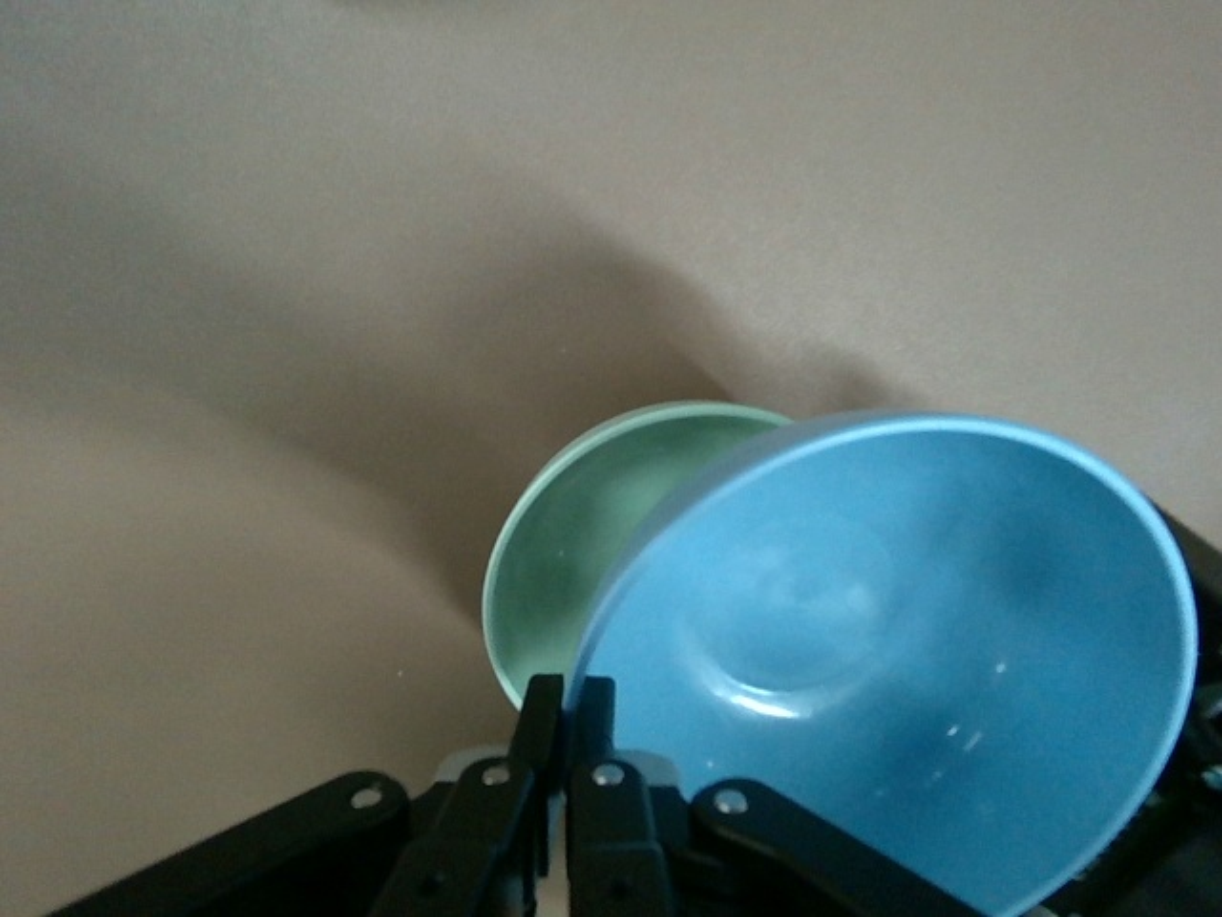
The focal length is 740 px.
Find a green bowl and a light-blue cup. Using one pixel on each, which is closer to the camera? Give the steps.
Green bowl: at (592, 495), depth ≈ 25.5 cm
Light-blue cup: at (919, 621), depth ≈ 19.1 cm
Depths: 19.1 < 25.5
Answer: light-blue cup
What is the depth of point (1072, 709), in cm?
16.5
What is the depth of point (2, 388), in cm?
24.0
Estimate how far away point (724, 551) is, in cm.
18.5
